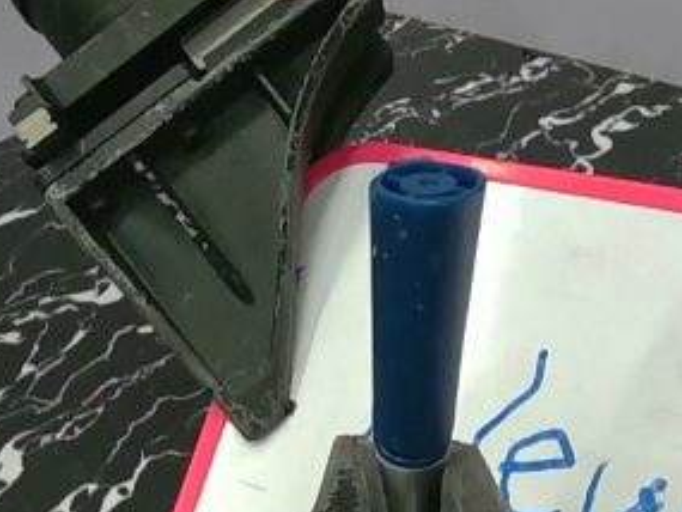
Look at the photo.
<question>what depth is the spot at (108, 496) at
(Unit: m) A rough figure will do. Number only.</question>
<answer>0.42</answer>
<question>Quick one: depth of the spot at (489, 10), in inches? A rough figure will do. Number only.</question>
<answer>31</answer>
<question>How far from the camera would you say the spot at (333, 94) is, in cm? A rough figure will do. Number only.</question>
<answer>27</answer>
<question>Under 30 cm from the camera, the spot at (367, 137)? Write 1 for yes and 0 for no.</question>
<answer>0</answer>
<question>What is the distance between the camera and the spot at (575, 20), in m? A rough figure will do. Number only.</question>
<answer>0.74</answer>
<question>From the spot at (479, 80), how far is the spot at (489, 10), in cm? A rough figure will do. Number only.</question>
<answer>9</answer>
